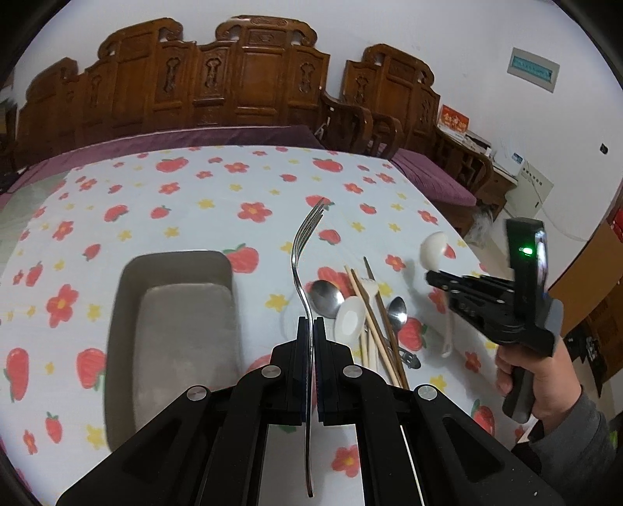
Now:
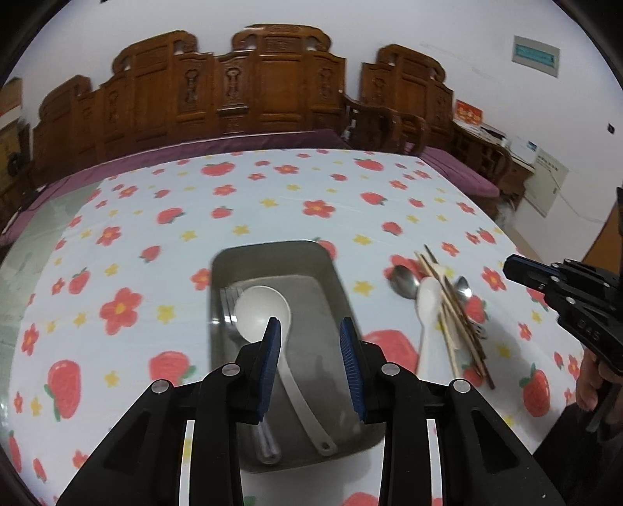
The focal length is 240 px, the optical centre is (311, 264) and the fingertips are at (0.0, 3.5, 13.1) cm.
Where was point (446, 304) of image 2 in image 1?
[369, 327]
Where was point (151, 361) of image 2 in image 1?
[78, 356]
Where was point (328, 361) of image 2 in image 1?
[223, 375]
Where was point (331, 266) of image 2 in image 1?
[231, 279]
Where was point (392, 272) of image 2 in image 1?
[312, 287]
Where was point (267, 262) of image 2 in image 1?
[178, 270]
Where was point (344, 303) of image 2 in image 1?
[236, 319]
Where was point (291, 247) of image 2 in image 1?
[197, 257]
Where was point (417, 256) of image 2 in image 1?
[346, 270]
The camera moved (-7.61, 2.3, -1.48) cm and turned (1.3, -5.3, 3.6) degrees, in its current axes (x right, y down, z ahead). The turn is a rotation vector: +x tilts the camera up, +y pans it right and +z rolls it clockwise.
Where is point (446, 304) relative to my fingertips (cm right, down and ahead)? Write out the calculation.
Match in image 1: (369, 327)
Lens distortion: too large to triangulate
Depth by eye ≈ 26.7 cm
Right of the camera ≈ 17.1 cm
Down from the camera ≈ 5.1 cm
Offset = (right, down, depth) - fingertips = (17.1, 5.1, 26.7) - (0.0, 3.5, 13.1) = (17.1, 1.6, 13.6) cm
Between the fingers? no
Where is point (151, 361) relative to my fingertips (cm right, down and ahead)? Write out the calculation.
Match in image 1: (78, 356)
Lens distortion: too large to triangulate
Depth by eye ≈ 19.4 cm
Right of the camera ≈ -16.6 cm
Down from the camera ≈ 10.1 cm
Offset = (right, down, depth) - fingertips = (-16.6, 10.1, 19.4) - (0.0, 3.5, 13.1) = (-16.6, 6.6, 6.3) cm
Between the fingers? no
